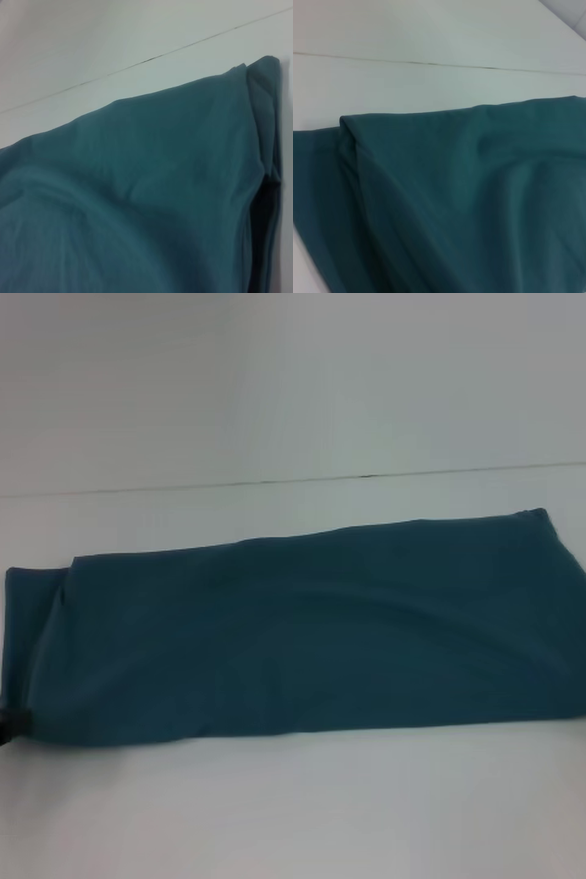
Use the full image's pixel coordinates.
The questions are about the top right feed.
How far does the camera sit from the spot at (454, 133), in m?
Roughly 0.386 meters from the viewpoint.
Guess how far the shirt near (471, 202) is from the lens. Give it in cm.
Depth: 32.0 centimeters.
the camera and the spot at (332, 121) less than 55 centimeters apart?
yes
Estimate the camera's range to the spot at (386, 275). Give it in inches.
Its depth is about 9.4 inches.
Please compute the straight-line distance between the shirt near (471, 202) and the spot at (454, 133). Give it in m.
About 0.092 meters, straight-line.
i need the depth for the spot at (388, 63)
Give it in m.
The camera is 0.440 meters from the spot at (388, 63).
